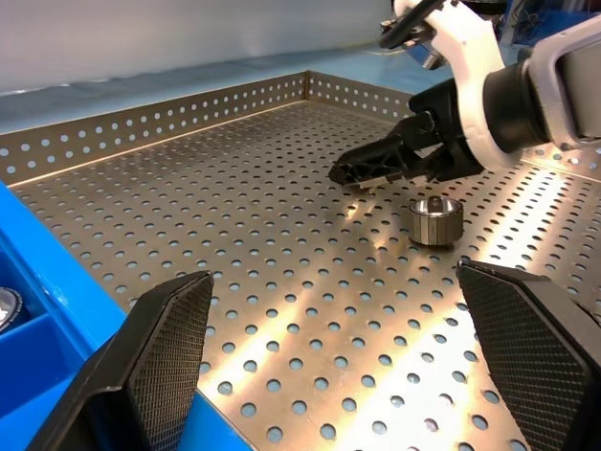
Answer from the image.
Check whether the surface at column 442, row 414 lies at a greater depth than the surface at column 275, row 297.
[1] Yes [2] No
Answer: 2
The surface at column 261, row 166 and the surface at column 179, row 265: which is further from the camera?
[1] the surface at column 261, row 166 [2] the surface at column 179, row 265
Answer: 1
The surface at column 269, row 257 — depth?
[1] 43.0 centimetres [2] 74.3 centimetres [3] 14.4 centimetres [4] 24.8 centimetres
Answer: 4
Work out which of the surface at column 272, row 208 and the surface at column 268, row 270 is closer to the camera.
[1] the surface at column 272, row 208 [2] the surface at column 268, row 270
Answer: 2
